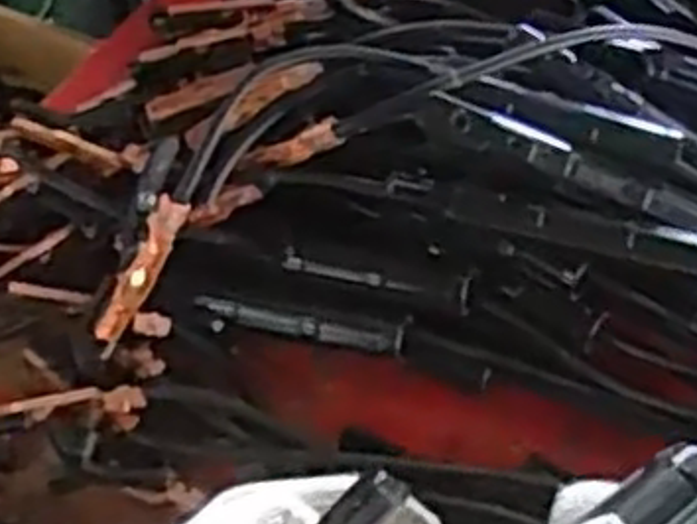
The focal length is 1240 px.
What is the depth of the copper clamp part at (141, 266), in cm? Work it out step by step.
Endpoints: (185, 203), (103, 357)
Actual size ~ 10.0 cm
Size in the image = sqrt((185 - 103)**2 + (357 - 203)**2) = 174 px
Distance = focal length * actual size / size in the image = 1240 * 10.0 / 174 = 71.3 cm
